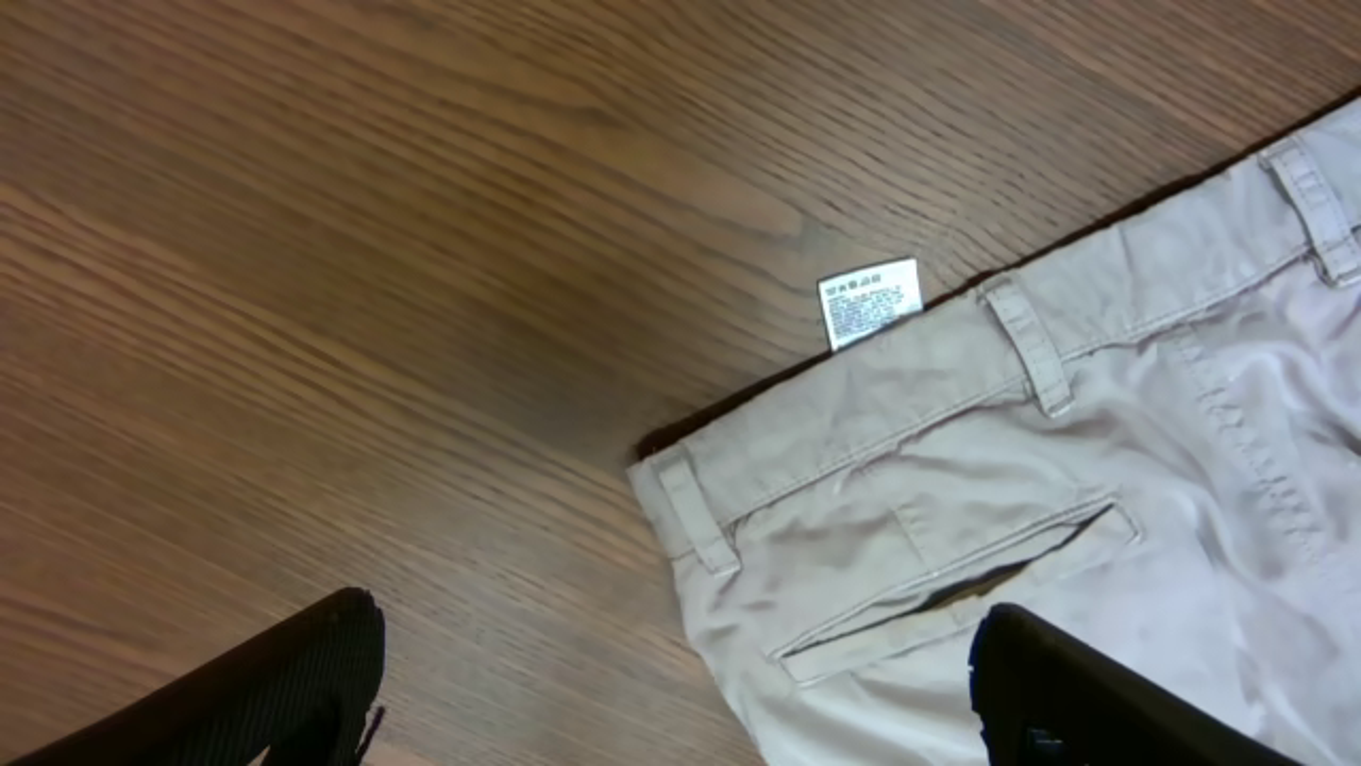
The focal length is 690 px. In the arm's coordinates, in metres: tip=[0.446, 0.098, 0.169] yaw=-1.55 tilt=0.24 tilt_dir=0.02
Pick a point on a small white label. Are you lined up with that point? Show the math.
Small white label: at (870, 303)
Going straight down, the gripper lands at: (679, 377)
Offset right in the image ≈ 0.072 m
Offset up in the image ≈ 0.031 m
Image right, in the arm's axes = (cos(yaw), sin(yaw)) = (cos(-1.55), sin(-1.55)) = (0.021, -1.000)
Image up, in the arm's axes = (-sin(yaw), cos(yaw)) = (1.000, 0.021)
Move = offset right * image right + offset up * image up = 0.072 * (0.021, -1.000) + 0.031 * (1.000, 0.021) = (0.033, -0.071) m
New position = tip + move = (0.446, 0.098) + (0.033, -0.071) = (0.479, 0.027) m
Distance to move = sqrt(0.033^2 + (-0.071)^2) = 0.078 m
Lined up (within 0.02 m)? 0.078 >= 0.02, so no
